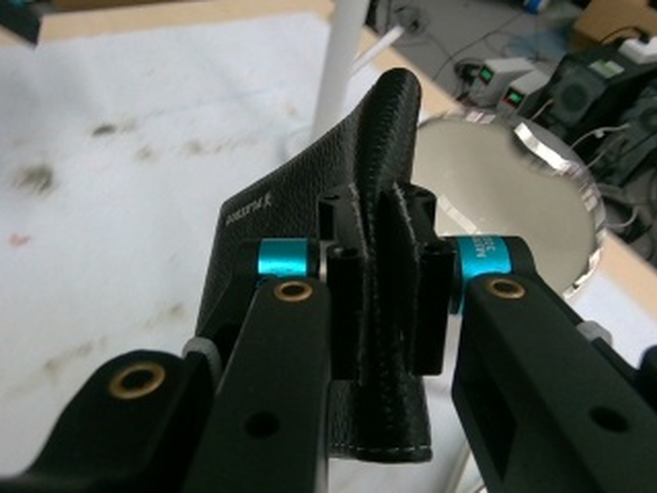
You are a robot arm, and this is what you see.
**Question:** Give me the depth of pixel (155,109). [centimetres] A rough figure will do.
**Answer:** around 38cm

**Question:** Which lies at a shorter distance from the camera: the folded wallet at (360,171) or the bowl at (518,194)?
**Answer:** the folded wallet

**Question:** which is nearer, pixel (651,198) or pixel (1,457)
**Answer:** pixel (1,457)

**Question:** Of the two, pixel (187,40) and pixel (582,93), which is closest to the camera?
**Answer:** pixel (187,40)

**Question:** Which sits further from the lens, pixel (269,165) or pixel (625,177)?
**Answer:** pixel (625,177)

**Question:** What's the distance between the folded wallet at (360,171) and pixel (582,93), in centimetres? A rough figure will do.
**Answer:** around 150cm

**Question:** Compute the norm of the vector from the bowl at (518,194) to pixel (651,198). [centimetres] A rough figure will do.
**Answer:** around 170cm

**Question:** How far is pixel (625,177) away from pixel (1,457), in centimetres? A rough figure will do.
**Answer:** around 181cm

